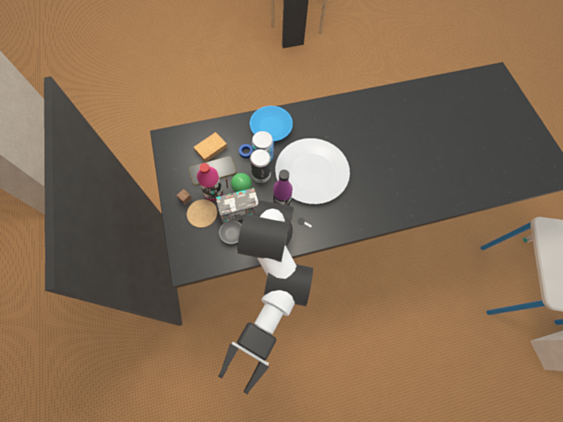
Distance of the bottle at (x=283, y=189) from camera < 2 metres? (yes/no) Yes
How far does the camera sit from the box at (x=237, y=205)? About 1.082 metres
Please estimate how far the bottle at (x=283, y=189) lies from the surface at (x=253, y=141). About 0.237 metres
please estimate depth for the surface at (x=205, y=222) About 1.141 metres
Compute the depth of the plate at (x=314, y=170) in camera coordinates. About 1.229 metres
Distance of the surface at (x=127, y=384) from the lens? About 1.729 metres
Seen from the camera, which is farther off, the bowl at (x=230, y=231) or the surface at (x=285, y=303)? The bowl at (x=230, y=231)
